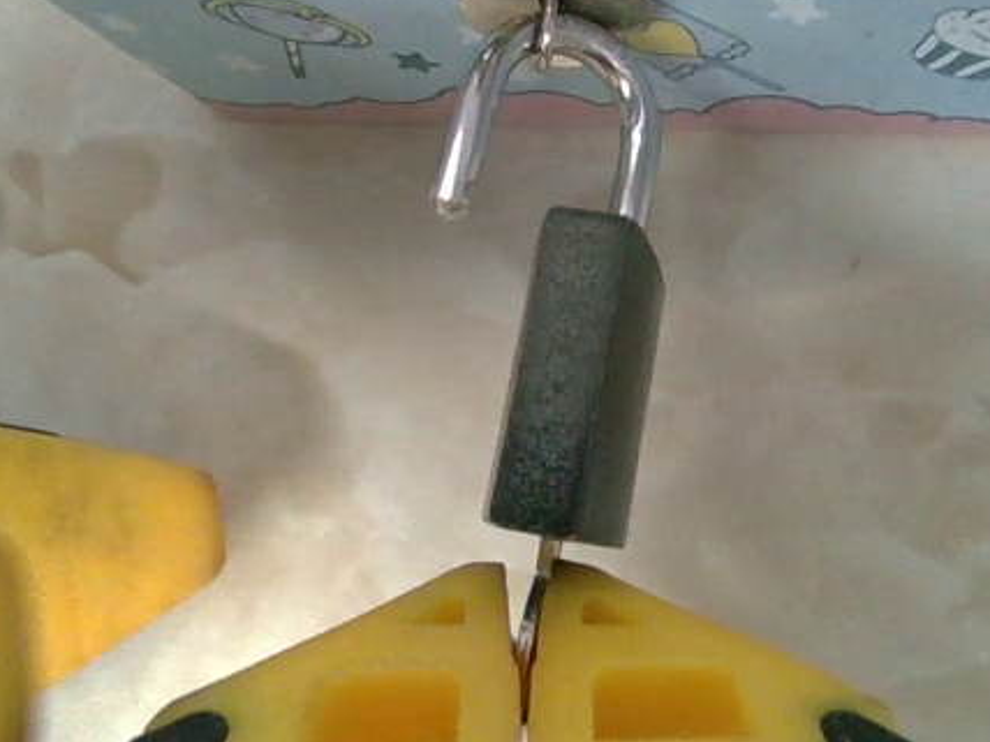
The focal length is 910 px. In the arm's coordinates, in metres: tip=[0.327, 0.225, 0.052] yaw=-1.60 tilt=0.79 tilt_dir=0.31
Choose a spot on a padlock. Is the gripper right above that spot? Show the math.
Padlock: at (574, 380)
Going straight down, the gripper lands at: (605, 594)
Error right in the image ≈ 0.010 m, ignoring height (the point only appears left of the landing spot because of the viewpoint)
Error up in the image ≈ 0.021 m
Image right, in the arm's axes = (cos(yaw), sin(yaw)) = (cos(-1.60), sin(-1.60)) = (-0.029, -1.000)
Image up, in the arm's axes = (-sin(yaw), cos(yaw)) = (1.000, -0.029)
Move = error right × image right + error up × image up = 0.010 × (-0.029, -1.000) + 0.021 × (1.000, -0.029) = (0.021, -0.011) m
Target = tip + move = (0.327, 0.225) + (0.021, -0.011) = (0.348, 0.214) m
Distance to move = √(0.021² + (-0.011)²) = 0.024 m
Lined up (within 0.02 m)? 0.024 ≥ 0.02, so no
